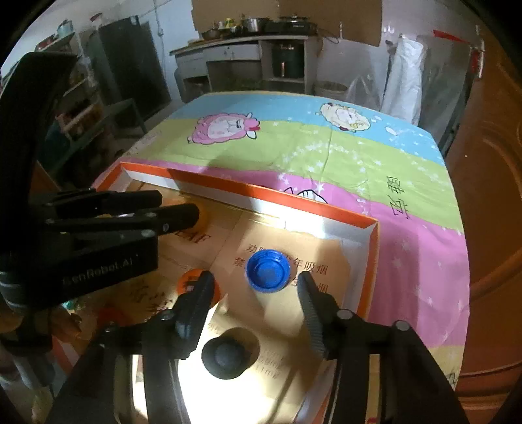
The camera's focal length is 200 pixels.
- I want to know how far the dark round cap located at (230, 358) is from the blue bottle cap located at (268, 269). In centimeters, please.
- ~6.7 cm.
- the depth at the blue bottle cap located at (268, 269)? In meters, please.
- ~0.141 m.
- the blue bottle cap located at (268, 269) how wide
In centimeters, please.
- ~3.1 cm.
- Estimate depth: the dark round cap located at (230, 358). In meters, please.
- ~0.100 m.
